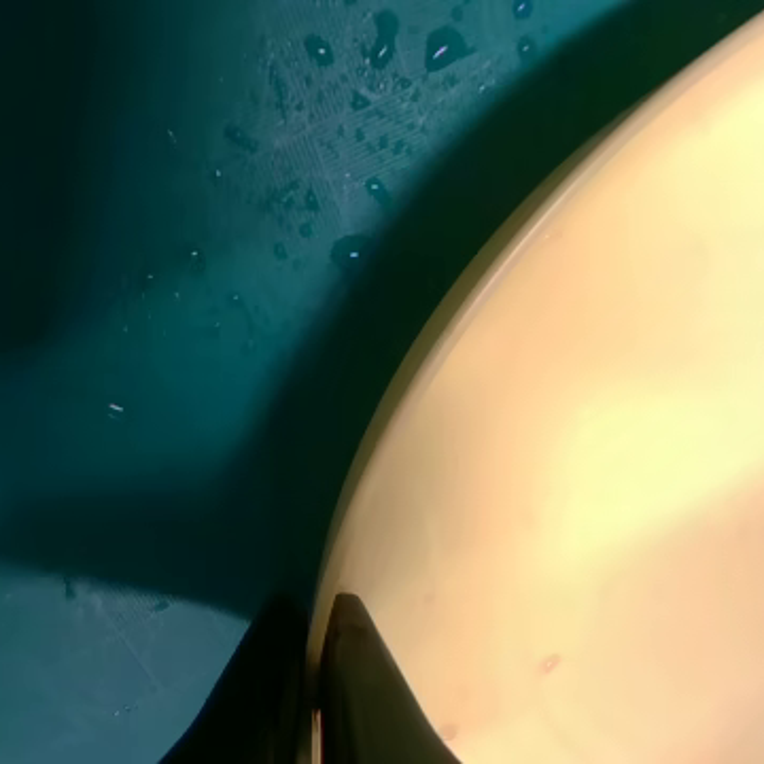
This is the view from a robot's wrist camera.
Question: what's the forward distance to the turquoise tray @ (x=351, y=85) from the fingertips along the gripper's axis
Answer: Around 13 mm forward.

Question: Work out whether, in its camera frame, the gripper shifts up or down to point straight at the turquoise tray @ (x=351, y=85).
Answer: Up, in its own frame.

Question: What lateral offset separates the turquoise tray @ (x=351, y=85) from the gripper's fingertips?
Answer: Roughly 5 mm to the right.

